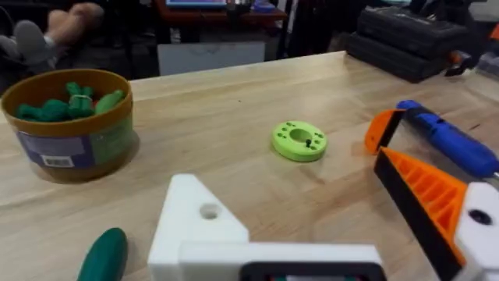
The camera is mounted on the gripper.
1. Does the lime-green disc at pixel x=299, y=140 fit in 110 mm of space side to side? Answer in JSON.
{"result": true}
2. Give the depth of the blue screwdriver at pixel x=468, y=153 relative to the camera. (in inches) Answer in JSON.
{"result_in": 17.7}
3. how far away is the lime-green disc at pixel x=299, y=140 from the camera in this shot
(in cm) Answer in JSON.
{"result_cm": 48.7}
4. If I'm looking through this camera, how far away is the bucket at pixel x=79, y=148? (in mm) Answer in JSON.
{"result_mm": 328}
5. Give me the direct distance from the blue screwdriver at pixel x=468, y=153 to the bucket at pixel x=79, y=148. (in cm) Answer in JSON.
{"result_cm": 55.9}
